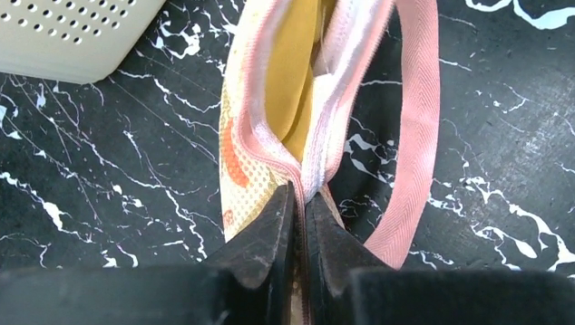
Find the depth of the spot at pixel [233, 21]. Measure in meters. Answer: around 0.296 m
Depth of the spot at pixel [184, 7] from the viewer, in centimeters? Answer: around 30.7 cm
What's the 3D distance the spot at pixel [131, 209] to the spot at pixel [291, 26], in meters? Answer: around 0.246 m
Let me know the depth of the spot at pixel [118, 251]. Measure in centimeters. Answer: around 32.9 cm
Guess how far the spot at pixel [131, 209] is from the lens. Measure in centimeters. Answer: around 32.5 cm
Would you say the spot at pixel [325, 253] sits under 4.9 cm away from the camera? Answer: no
